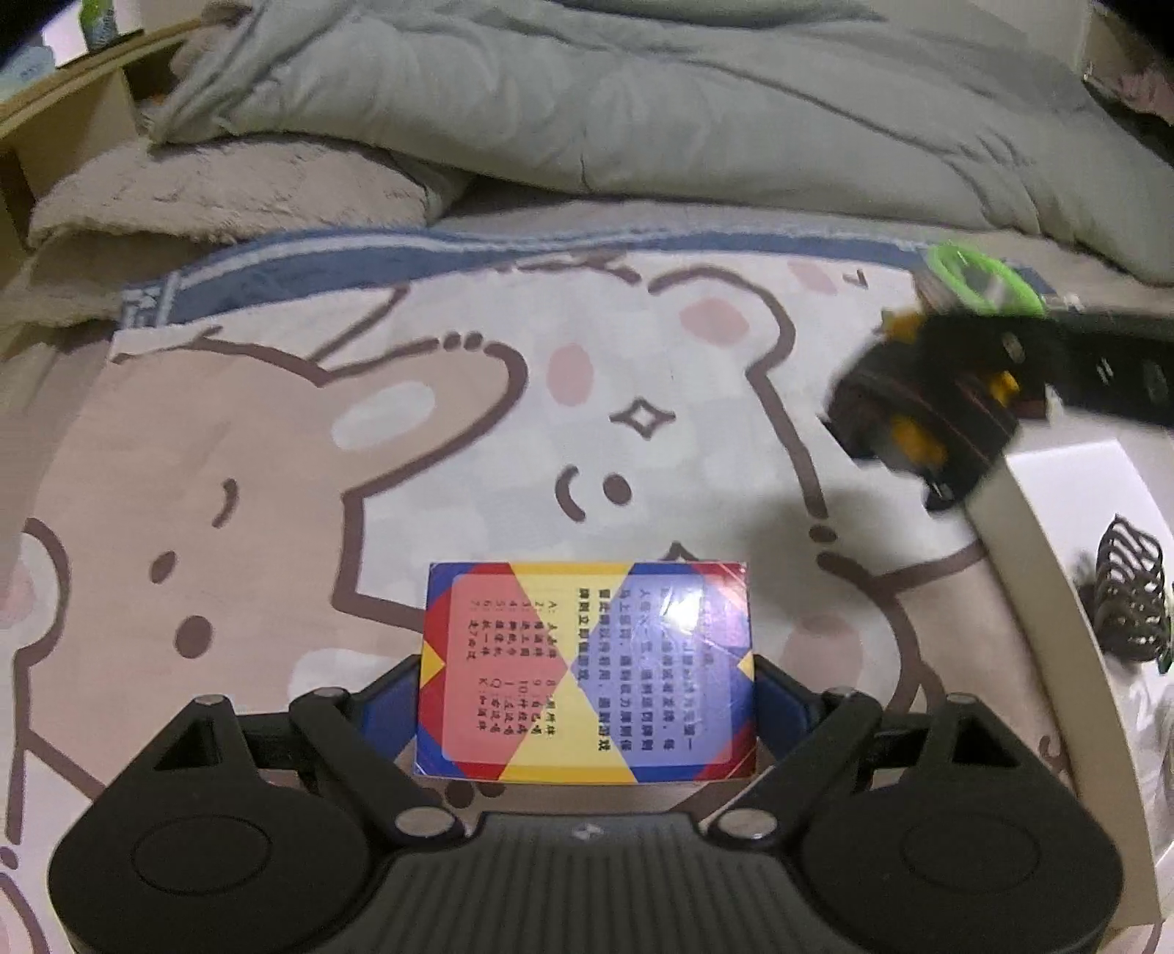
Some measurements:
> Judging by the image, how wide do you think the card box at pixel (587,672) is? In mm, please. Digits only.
55
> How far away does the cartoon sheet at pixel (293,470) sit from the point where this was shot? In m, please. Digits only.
0.28
